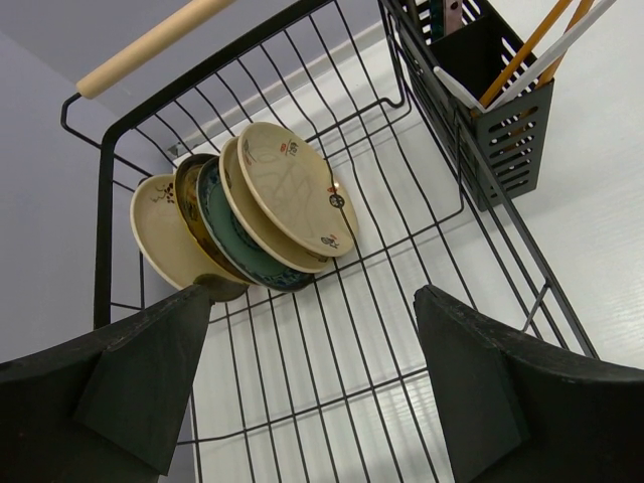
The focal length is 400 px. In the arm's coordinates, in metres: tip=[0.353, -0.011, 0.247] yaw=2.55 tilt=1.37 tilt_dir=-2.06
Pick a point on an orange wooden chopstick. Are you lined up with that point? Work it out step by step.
Orange wooden chopstick: at (510, 70)
Spot straight below the gripper: (436, 372)
Gap right in the image ≈ 0.095 m
Gap up in the image ≈ 0.144 m
Image right, in the arm's axes = (cos(yaw), sin(yaw)) = (cos(2.55), sin(2.55)) = (-0.830, 0.558)
Image up, in the arm's axes = (-sin(yaw), cos(yaw)) = (-0.558, -0.830)
Move = gap right · image right + gap up · image up = 0.095 · (-0.830, 0.558) + 0.144 · (-0.558, -0.830) = (-0.159, -0.067) m
Target = tip + move = (0.353, -0.011) + (-0.159, -0.067) = (0.194, -0.078) m
Length of the move = √((-0.159)² + (-0.067)²) = 0.173 m
Lined up (within 0.02 m)? 0.173 ≥ 0.02, so no
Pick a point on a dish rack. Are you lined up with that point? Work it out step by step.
Dish rack: at (312, 389)
Spot straight below the gripper: (436, 372)
Gap right in the image ≈ -0.118 m
Gap up in the image ≈ -0.008 m
Image right, in the arm's axes = (cos(yaw), sin(yaw)) = (cos(2.55), sin(2.55)) = (-0.830, 0.558)
Image up, in the arm's axes = (-sin(yaw), cos(yaw)) = (-0.558, -0.830)
Move = gap right · image right + gap up · image up = -0.118 · (-0.830, 0.558) + (-0.008) · (-0.558, -0.830) = (0.102, -0.059) m
Target = tip + move = (0.353, -0.011) + (0.102, -0.059) = (0.455, -0.070) m
Length of the move = √(0.102² + (-0.059)²) = 0.118 m
Lined up (within 0.02 m)? 0.118 ≥ 0.02, so no
